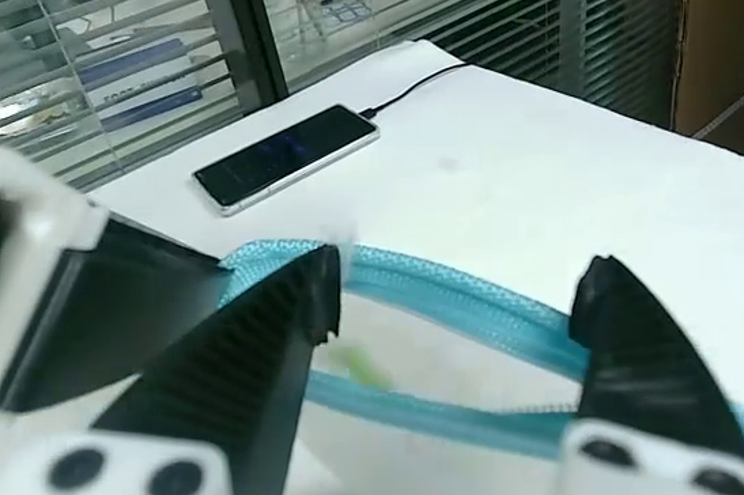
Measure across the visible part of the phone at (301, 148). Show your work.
Actual span ~ 17.3 cm
Edge pixels: (208, 195), (365, 117)
Apparent span = sqrt((365 - 208)**2 + (195 - 117)**2) = 175 px
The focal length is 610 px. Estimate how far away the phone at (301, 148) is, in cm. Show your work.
Depth = focal length * actual span / apparent span = 610 * 17.3 / 175 = 60.3 cm
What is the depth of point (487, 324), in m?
0.13
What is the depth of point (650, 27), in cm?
115.2
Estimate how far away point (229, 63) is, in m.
0.71
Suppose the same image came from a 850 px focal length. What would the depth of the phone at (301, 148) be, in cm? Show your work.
Depth = focal length * actual span / apparent span = 850 * 17.3 / 175 = 84.0 cm
